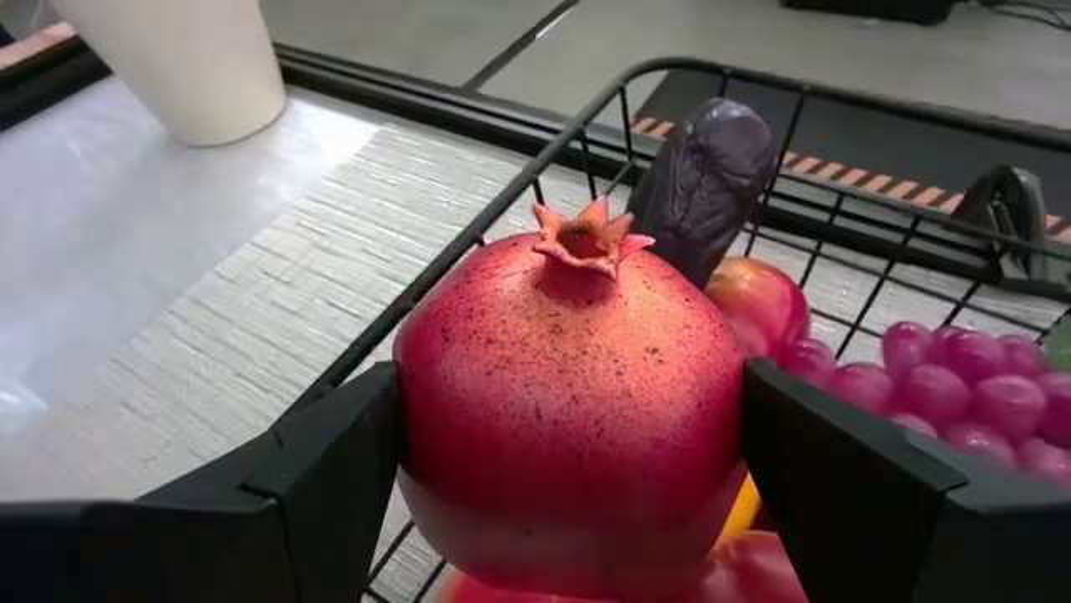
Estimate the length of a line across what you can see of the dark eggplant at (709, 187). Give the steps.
Actual size ~ 3.8 cm
Opposite edges: (658, 153), (751, 216)
Size in pixels = sqrt((751 - 658)**2 + (216 - 153)**2) = 112 px
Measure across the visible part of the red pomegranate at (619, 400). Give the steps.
Actual size ~ 5.8 cm
Opposite edges: (403, 408), (740, 397)
Size in pixels = sqrt((740 - 403)**2 + (408 - 397)**2) = 337 px
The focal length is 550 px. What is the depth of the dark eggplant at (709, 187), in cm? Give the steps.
Distance from the camera = focal length * actual size / size in pixels = 550 * 3.8 / 112 = 18.7 cm
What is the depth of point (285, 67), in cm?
45.8
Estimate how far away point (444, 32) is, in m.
2.31
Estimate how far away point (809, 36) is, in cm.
201.7
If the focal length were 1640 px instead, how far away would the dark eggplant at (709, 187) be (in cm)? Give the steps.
Distance from the camera = focal length * actual size / size in pixels = 1640 * 3.8 / 112 = 55.6 cm
